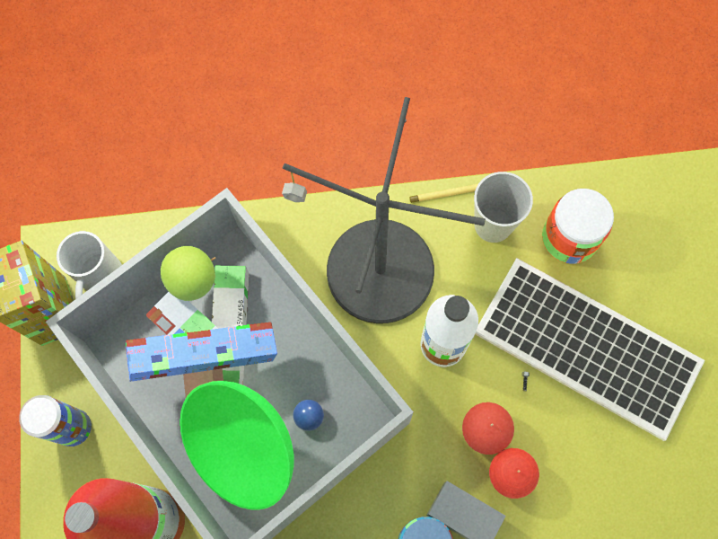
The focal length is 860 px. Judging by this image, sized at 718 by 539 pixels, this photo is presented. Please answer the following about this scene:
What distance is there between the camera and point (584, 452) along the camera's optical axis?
120.2 cm

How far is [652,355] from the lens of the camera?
122.4 centimetres

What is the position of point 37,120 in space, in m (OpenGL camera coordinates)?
(-0.879, 0.406, -2.358)

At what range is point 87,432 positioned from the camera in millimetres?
1205

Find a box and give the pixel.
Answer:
(30, 292)

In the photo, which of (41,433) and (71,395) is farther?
(71,395)

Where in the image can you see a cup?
(501, 205)

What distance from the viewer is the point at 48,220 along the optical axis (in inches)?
89.47

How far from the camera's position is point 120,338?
1256 mm

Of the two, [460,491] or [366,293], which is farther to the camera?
[366,293]

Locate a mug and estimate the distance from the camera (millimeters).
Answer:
(84, 259), 1283 millimeters

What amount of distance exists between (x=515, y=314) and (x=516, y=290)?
0.04 m

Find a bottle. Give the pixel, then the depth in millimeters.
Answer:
[449, 330], 1077 millimeters

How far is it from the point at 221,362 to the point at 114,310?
0.22 metres

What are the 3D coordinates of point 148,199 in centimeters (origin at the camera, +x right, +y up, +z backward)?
(-55.8, 18.4, -228.6)

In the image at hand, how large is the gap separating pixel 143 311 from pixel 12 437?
3.456 feet

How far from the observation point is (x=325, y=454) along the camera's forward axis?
1204mm

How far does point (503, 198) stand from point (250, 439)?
503 millimetres

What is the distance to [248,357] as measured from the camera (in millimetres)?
1130

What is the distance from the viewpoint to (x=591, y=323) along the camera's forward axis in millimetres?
1238
